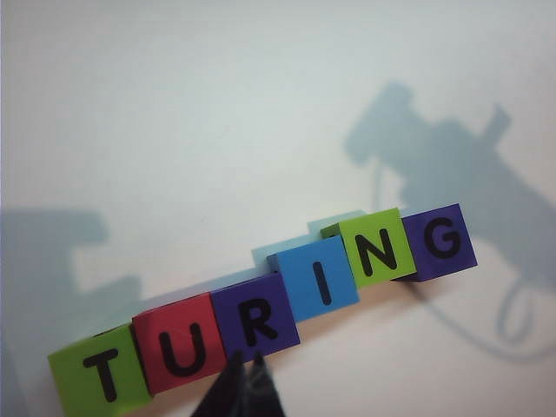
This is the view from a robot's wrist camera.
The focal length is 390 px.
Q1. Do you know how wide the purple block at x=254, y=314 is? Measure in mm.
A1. Roughly 50 mm.

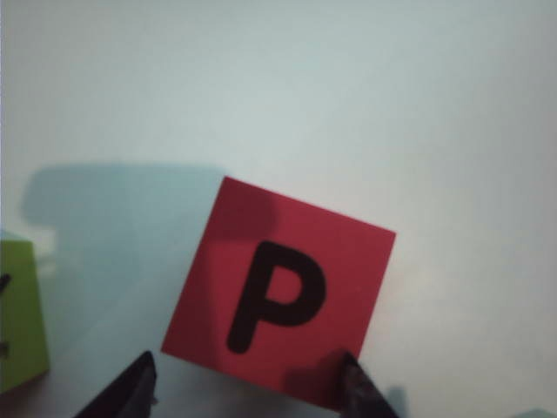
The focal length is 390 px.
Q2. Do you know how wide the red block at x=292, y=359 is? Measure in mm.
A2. Roughly 46 mm.

